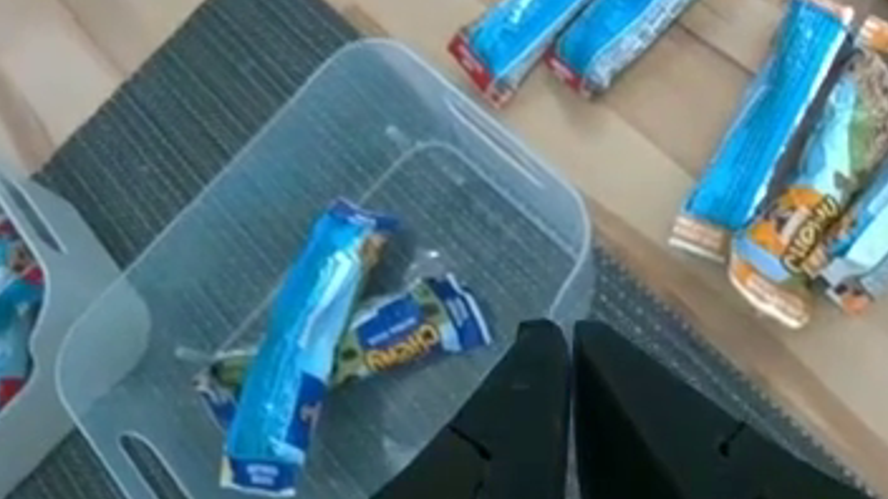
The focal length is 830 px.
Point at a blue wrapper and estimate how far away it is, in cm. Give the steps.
Position in the image: (288, 379)
Opposite edges: (247, 491), (355, 208)
Size in the image = √((355 − 247)² + (491 − 208)²) = 303 px
Physical size ≈ 12.8 cm
Distance from the camera = focal length × physical size ÷ size in the image = 830 × 12.8 ÷ 303 = 35.1 cm
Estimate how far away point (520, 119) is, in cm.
39.9
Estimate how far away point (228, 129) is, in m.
0.440
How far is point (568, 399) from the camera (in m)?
0.084
